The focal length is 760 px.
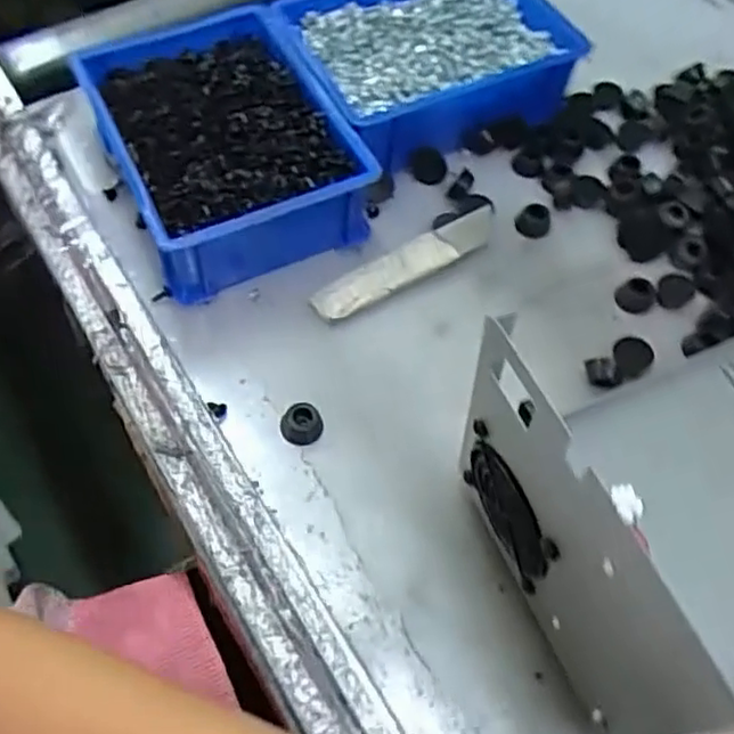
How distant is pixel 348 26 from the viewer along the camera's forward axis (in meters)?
0.561

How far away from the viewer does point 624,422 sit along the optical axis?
429 millimetres

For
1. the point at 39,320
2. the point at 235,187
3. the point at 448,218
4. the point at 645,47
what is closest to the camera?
the point at 235,187

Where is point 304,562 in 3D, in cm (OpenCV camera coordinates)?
(-3.4, 10.6, 40.9)

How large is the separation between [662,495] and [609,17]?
0.649m

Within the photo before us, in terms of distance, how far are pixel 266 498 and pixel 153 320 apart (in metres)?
0.144

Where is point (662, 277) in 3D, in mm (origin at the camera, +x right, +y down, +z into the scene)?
(199, -60, 513)

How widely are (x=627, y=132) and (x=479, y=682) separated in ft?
1.365

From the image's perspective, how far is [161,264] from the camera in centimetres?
48.4

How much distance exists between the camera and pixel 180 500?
41.9cm

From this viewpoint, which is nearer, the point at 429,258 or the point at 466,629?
the point at 466,629

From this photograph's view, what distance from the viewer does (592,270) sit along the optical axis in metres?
0.524

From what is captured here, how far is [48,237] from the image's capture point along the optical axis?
503 millimetres

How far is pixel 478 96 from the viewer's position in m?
0.519

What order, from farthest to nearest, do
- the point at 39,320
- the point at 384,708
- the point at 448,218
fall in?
the point at 39,320
the point at 448,218
the point at 384,708

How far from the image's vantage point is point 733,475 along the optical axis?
42.1cm

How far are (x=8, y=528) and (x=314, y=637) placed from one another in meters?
0.740

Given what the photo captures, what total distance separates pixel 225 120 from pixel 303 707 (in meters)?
0.363

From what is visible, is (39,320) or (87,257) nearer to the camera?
(87,257)

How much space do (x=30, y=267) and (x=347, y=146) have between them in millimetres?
990

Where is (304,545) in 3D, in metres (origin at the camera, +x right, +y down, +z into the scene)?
(-0.034, 0.097, 0.413)

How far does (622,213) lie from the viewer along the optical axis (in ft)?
1.760

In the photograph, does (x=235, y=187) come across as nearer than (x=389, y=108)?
Yes
